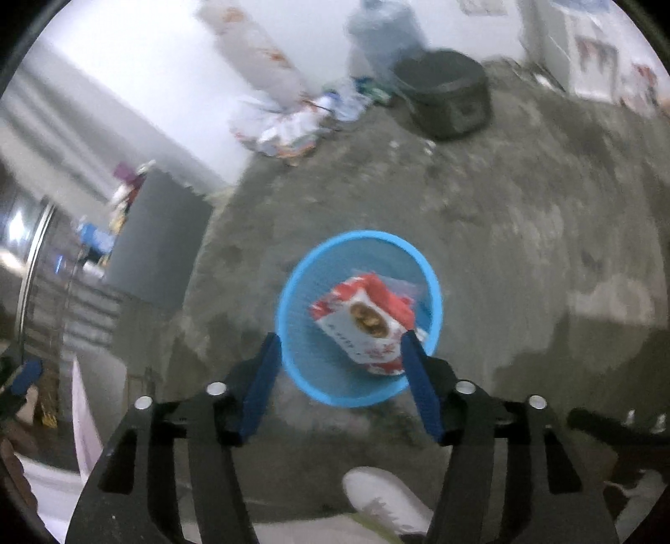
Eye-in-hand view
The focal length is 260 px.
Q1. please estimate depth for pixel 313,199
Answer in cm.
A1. 86.3

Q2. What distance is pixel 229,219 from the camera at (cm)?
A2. 107.1

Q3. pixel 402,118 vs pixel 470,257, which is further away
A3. pixel 402,118

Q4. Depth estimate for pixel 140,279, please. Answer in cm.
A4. 81.3

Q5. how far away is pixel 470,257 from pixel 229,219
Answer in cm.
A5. 98.5

